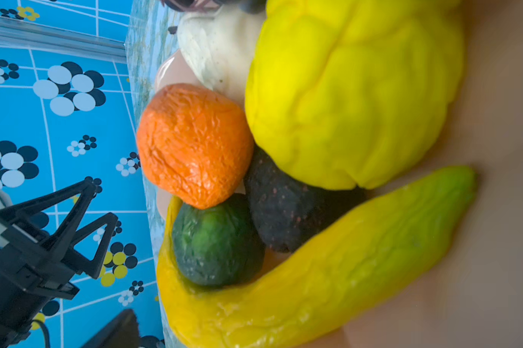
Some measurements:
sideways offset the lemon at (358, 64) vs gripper right 1.0 in
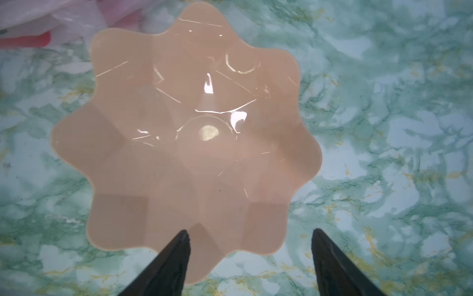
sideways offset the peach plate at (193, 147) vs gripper left 2.7 in
